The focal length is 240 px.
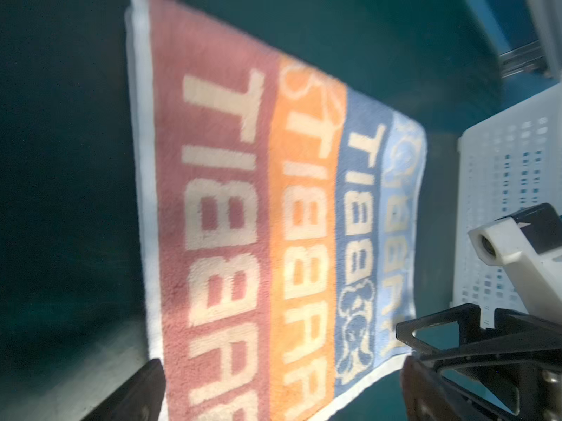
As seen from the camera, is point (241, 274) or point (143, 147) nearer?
point (143, 147)

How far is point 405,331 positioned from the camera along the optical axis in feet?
0.74

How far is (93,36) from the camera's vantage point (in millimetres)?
101

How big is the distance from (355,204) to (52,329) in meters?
0.19

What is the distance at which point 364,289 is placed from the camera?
20.7cm

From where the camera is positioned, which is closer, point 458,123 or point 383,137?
point 383,137

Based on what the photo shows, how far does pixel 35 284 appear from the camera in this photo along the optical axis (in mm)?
92

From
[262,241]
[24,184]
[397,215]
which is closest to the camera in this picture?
[24,184]

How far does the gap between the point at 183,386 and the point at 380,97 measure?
0.836 feet

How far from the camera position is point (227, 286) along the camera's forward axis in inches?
5.25

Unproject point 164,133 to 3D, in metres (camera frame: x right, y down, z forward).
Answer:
(-0.054, -0.033, 0.112)

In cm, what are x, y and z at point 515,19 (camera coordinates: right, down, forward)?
(38.4, -29.2, 39.0)

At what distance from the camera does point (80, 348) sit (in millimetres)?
100

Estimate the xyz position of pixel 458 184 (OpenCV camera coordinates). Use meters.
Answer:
(0.261, -0.035, 0.344)

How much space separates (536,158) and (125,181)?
0.39 metres

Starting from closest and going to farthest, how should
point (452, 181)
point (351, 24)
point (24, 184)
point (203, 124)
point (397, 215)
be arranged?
1. point (24, 184)
2. point (203, 124)
3. point (351, 24)
4. point (397, 215)
5. point (452, 181)

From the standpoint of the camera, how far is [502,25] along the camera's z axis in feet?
1.32

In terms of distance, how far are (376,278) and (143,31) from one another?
0.23 metres

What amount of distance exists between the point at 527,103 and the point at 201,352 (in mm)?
402

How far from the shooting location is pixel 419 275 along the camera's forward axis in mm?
288

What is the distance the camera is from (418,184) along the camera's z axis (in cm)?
25.5

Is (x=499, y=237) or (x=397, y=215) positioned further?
(x=397, y=215)

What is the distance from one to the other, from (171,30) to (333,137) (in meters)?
0.11
